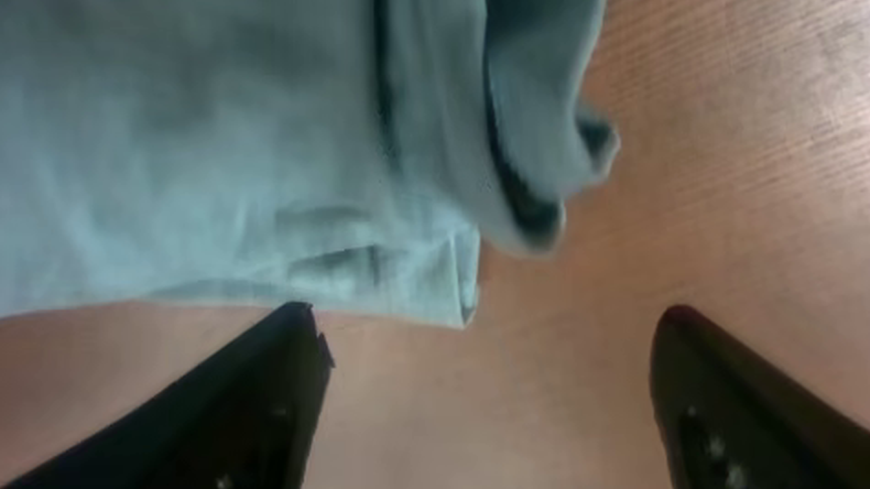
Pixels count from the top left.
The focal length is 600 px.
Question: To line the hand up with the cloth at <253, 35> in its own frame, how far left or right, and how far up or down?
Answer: 52mm left; 43mm up

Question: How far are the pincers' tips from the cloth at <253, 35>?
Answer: About 92mm

